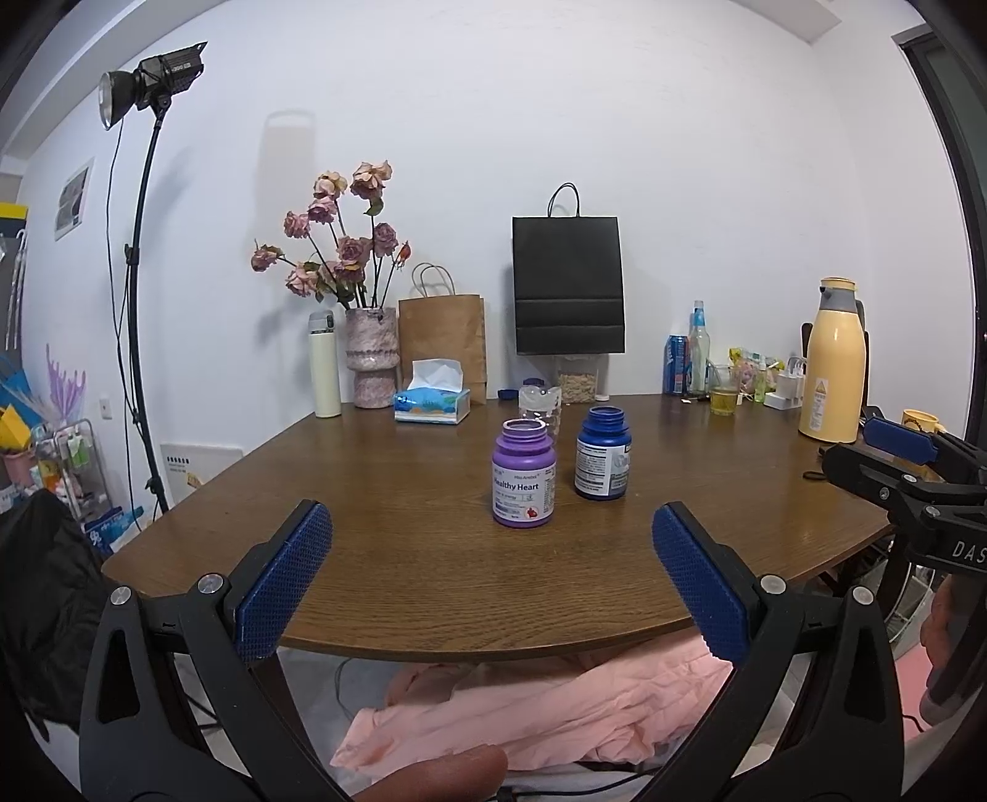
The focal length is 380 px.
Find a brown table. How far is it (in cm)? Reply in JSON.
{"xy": [432, 556], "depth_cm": 31.3}
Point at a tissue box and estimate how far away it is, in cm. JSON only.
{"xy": [432, 405], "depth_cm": 73.0}
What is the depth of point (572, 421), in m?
0.739
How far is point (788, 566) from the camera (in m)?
0.235
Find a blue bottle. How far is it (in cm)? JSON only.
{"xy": [602, 454], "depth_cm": 39.7}
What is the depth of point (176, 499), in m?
1.026
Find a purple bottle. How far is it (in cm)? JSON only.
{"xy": [523, 474], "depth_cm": 34.6}
